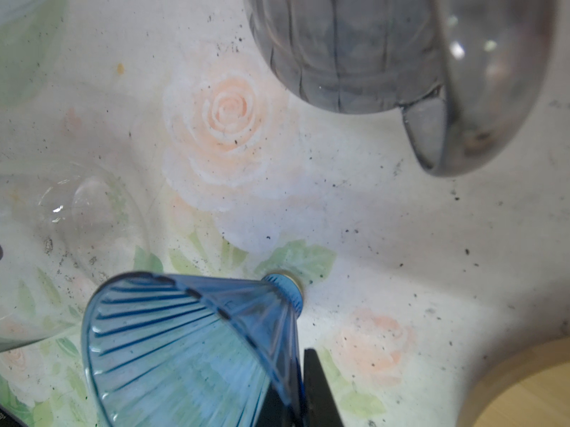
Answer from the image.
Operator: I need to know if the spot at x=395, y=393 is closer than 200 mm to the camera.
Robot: yes
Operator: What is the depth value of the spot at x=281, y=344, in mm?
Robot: 82 mm
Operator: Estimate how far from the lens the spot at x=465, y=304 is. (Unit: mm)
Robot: 113 mm
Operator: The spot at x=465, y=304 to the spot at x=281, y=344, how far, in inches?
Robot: 3.8 in
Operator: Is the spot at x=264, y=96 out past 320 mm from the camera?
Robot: no
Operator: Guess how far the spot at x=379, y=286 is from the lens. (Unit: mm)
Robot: 127 mm
